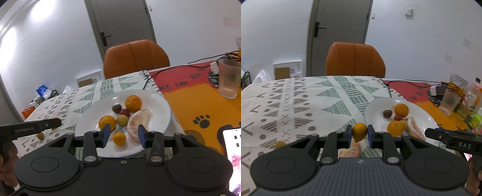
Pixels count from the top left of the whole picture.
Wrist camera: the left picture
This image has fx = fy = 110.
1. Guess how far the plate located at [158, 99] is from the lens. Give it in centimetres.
around 25 cm
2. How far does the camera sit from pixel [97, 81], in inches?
around 70 in
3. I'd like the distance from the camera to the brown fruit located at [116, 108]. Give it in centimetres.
around 29 cm
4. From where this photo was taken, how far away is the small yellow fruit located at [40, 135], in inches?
around 11 in
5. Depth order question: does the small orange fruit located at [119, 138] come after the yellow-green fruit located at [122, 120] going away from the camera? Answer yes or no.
no
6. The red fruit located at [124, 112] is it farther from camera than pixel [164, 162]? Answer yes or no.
yes
